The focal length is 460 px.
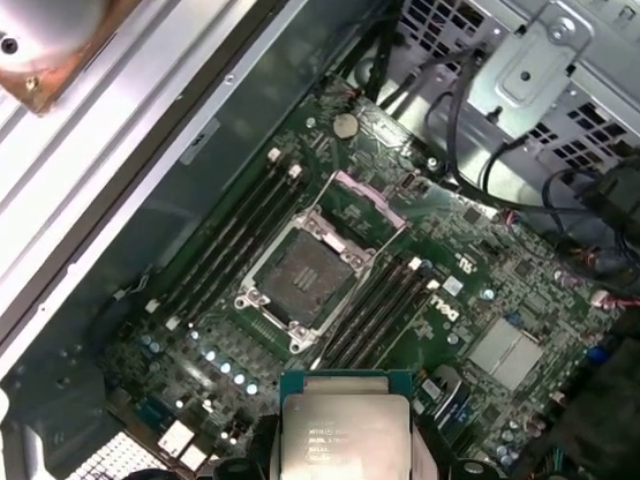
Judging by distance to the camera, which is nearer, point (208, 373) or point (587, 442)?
point (587, 442)

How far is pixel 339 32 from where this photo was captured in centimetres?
33.4

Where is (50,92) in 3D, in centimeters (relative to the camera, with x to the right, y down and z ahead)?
(-22.3, -12.1, 37.7)

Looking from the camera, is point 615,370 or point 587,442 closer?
point 587,442

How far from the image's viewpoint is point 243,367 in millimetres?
357

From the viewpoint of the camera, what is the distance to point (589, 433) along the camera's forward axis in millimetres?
299

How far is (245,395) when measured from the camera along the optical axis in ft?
1.17

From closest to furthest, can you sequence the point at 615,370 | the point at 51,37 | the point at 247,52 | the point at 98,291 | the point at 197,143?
1. the point at 247,52
2. the point at 197,143
3. the point at 98,291
4. the point at 615,370
5. the point at 51,37

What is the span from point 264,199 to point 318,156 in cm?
5.5

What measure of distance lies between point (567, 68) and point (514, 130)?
2.21 inches

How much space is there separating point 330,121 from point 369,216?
8.2 centimetres

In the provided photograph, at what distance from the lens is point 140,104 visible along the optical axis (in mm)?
388

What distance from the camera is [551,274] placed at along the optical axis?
1.191ft

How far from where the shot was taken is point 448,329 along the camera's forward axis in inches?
14.18

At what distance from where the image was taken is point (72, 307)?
24.4 cm

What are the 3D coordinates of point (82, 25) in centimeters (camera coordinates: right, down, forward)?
(-19.1, -17.2, 36.8)

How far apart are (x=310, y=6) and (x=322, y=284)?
19.9cm

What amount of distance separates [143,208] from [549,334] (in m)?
0.32

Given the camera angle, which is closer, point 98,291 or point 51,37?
point 98,291

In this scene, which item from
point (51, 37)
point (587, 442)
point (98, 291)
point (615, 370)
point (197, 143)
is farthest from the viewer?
point (51, 37)

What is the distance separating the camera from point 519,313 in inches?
14.24

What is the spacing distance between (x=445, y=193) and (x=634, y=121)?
0.13 meters

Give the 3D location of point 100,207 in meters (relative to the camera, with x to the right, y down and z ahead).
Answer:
(-0.102, -0.015, 0.211)
